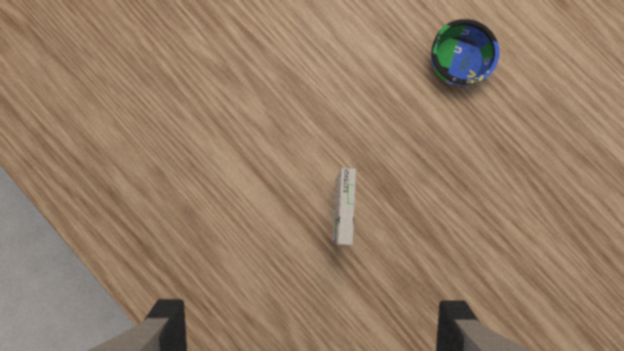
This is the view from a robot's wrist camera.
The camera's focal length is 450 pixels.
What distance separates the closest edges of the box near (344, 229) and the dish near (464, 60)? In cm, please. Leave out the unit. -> 15.4
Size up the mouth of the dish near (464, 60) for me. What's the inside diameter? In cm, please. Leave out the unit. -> 6.5
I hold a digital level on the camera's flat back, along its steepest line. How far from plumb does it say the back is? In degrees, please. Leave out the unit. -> 84
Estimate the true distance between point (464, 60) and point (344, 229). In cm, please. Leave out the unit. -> 26.2
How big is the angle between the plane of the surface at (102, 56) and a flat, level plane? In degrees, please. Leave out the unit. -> 0
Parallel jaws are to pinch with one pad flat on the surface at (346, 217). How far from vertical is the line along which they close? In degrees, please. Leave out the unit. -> 0
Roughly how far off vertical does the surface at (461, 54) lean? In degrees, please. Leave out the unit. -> 90
